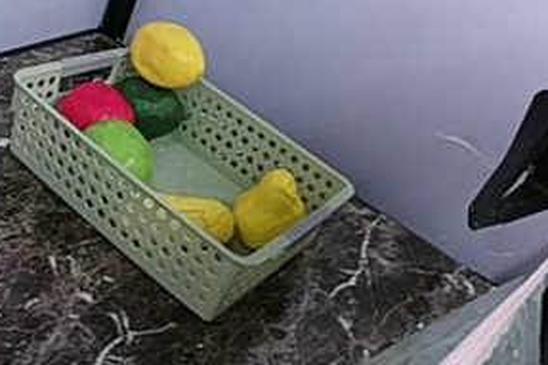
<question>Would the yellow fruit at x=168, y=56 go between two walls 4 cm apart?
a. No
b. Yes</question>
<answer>a</answer>
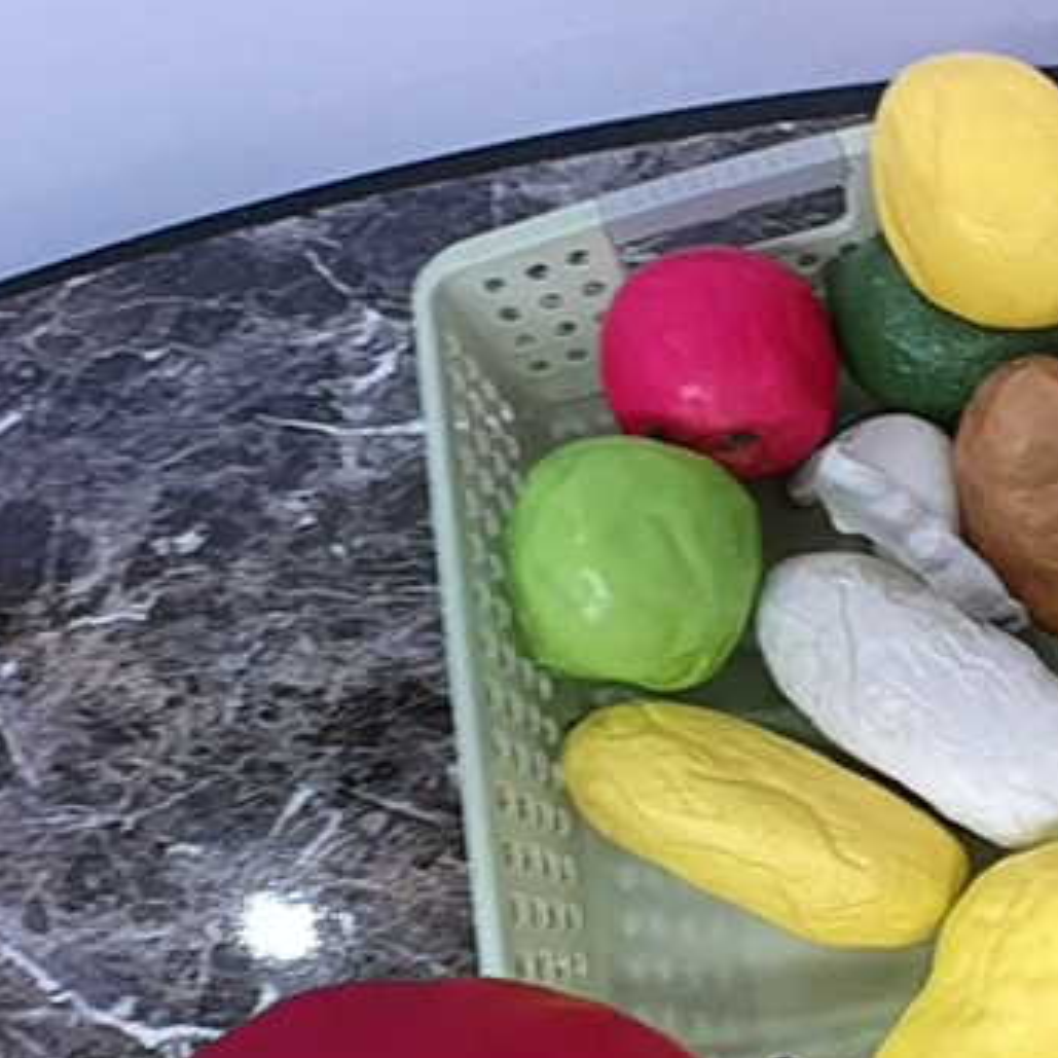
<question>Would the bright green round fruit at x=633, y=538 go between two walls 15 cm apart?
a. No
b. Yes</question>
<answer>b</answer>
